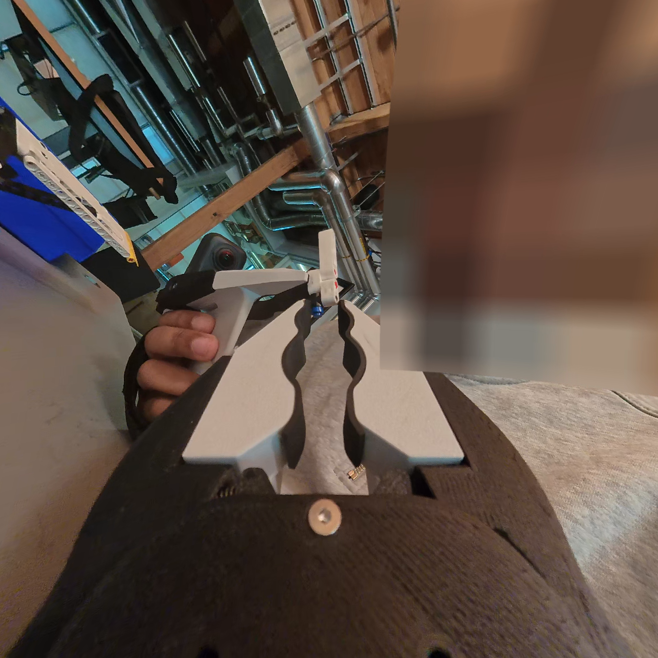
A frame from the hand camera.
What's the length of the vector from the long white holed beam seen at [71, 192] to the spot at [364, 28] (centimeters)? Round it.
324 centimeters.

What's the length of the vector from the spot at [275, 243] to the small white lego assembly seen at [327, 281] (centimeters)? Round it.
487 centimeters.

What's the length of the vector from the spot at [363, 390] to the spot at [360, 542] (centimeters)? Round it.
4 centimeters.

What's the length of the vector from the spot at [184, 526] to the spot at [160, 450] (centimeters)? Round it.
2 centimeters.

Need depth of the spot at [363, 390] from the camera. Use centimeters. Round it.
8 centimeters.

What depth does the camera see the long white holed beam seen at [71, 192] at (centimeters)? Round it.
24 centimeters.

